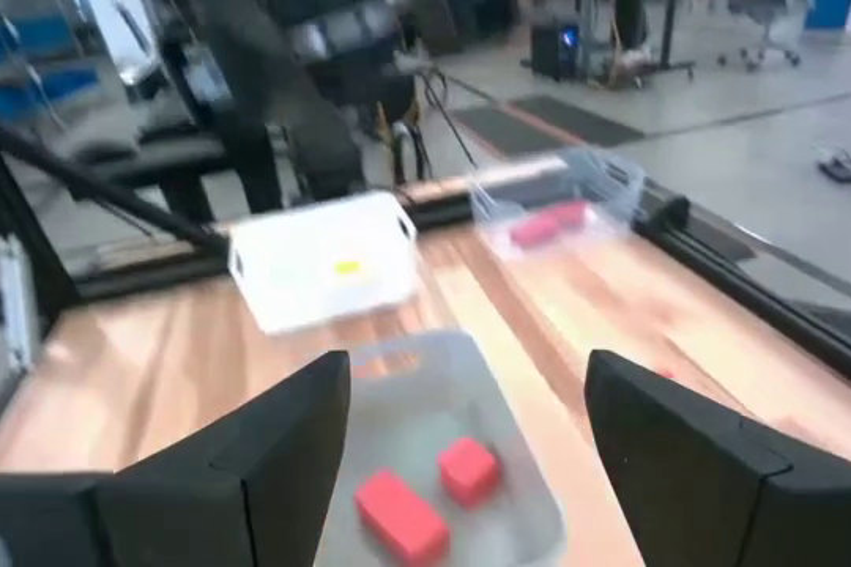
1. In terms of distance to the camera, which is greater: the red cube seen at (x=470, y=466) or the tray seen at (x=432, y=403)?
the tray
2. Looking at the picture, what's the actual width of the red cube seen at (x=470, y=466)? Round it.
approx. 4 cm
